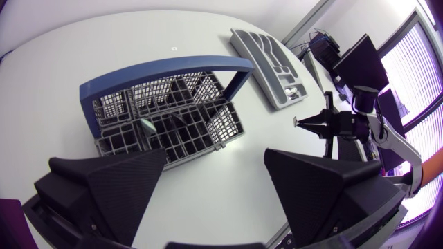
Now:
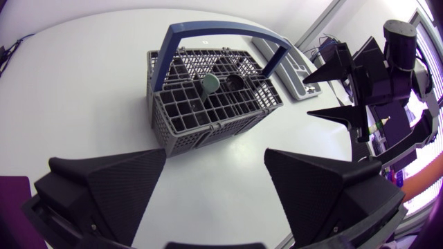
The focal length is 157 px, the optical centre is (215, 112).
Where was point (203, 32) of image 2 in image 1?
[110, 90]
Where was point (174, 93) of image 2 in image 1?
[113, 140]
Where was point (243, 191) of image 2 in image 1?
[204, 215]
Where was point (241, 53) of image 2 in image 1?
[201, 70]
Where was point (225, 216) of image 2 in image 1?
[187, 238]
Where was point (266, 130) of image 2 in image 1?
[234, 149]
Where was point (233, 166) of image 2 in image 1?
[194, 191]
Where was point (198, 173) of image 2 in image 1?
[157, 200]
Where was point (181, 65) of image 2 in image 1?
[122, 101]
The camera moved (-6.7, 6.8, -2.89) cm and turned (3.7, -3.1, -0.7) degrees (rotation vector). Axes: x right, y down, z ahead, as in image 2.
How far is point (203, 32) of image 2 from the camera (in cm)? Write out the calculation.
Match in image 1: (110, 90)
Lens distortion: too large to triangulate
Estimated depth ≈ 14.1 cm
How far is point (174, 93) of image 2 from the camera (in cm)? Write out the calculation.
Match in image 1: (113, 140)
Lens distortion: too large to triangulate
Estimated depth ≈ 20.0 cm
